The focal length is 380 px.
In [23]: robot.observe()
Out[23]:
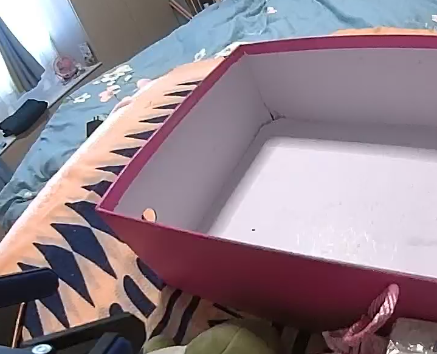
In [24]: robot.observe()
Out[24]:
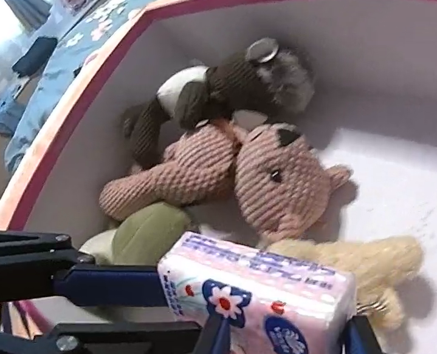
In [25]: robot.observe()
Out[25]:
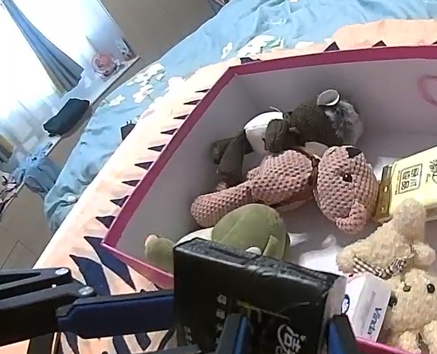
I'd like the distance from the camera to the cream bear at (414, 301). 7.9 inches
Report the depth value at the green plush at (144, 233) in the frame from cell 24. 8.9 inches
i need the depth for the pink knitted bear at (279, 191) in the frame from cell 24 7.8 inches
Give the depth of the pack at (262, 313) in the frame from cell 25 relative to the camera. 4.6 inches
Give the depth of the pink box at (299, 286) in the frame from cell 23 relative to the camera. 7.8 inches
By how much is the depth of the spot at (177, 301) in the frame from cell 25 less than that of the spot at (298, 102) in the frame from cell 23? 10.7 inches
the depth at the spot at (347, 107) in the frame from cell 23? 15.0 inches
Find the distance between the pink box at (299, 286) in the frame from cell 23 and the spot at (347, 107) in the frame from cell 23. 9.7 inches
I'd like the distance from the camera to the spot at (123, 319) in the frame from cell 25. 5.8 inches
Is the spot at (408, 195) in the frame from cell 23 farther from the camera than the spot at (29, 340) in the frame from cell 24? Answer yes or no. yes
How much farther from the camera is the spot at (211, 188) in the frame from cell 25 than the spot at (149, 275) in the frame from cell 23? 2.3 inches
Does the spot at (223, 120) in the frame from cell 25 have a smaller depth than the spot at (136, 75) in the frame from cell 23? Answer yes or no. yes
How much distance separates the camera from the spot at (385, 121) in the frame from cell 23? 14.4 inches
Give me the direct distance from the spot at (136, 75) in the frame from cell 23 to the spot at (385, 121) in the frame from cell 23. 40.3 inches
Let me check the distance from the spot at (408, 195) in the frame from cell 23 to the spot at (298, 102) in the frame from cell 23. 6.7 inches
